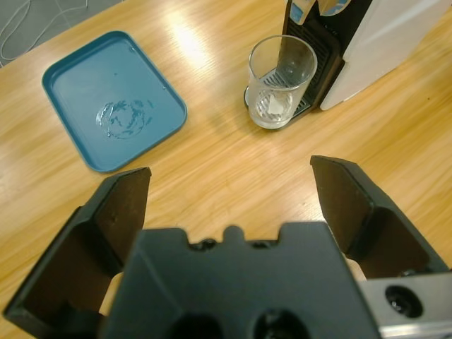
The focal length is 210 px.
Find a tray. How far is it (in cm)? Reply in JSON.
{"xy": [116, 106], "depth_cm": 33.8}
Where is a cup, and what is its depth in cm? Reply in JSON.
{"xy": [269, 95], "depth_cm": 22.9}
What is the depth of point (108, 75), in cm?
35.4
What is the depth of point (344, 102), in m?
0.332
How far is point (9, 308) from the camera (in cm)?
4.8
